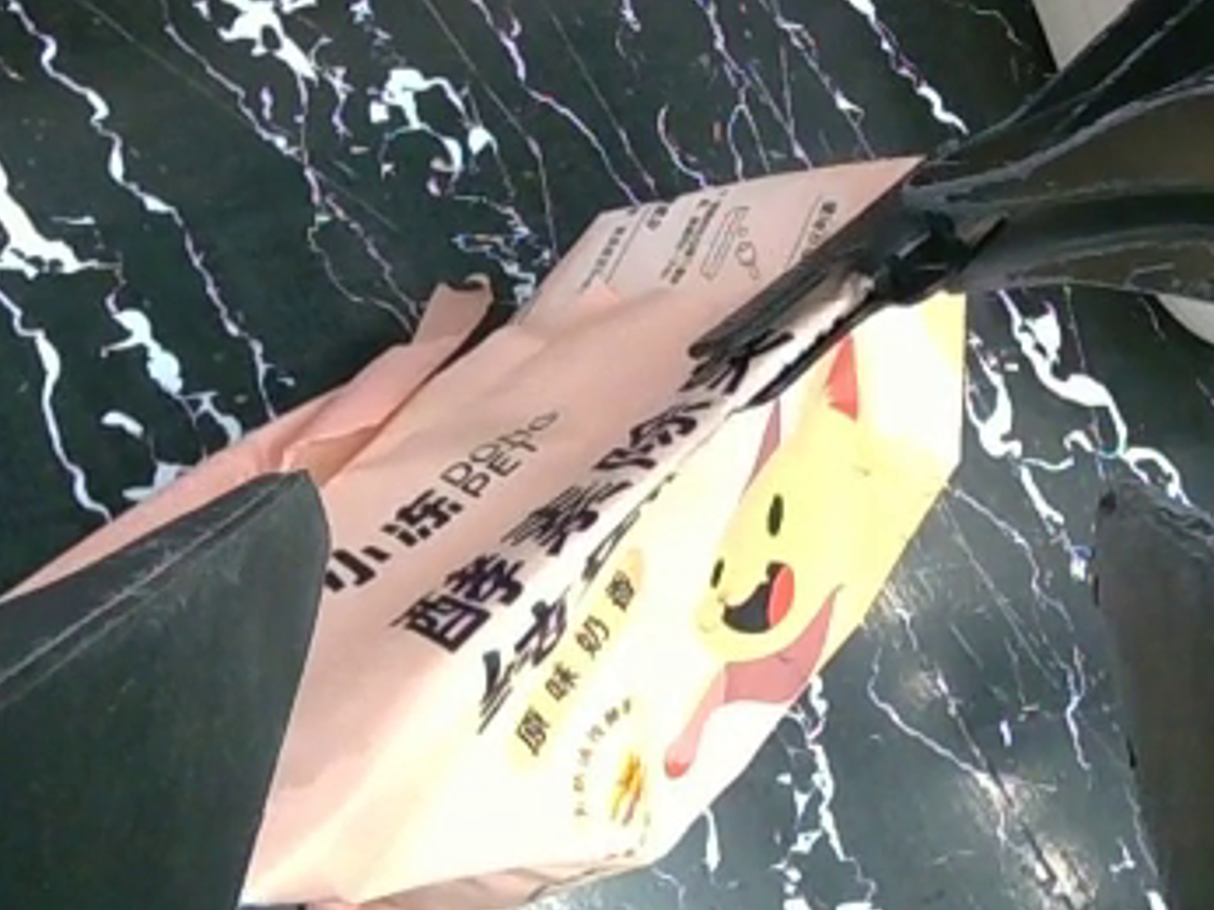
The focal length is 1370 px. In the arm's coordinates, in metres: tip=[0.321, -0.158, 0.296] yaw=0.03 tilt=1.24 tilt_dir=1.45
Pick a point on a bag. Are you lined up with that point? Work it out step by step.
Bag: at (596, 561)
Going straight down, the gripper lands at: (456, 629)
Gap right in the image ≈ 0.031 m
Gap up in the image ≈ 0.017 m
Image right, in the arm's axes = (cos(yaw), sin(yaw)) = (cos(0.03), sin(0.03)) = (1.000, 0.030)
Image up, in the arm's axes = (-sin(yaw), cos(yaw)) = (-0.030, 1.000)
Move = gap right · image right + gap up · image up = 0.031 · (1.000, 0.030) + 0.017 · (-0.030, 1.000) = (0.030, 0.018) m
Goal = tip + move = (0.321, -0.158) + (0.030, 0.018) = (0.351, -0.140) m
Length of the move = √(0.030² + 0.018²) = 0.035 m
Lined up (within 0.02 m)? 0.035 ≥ 0.02, so no
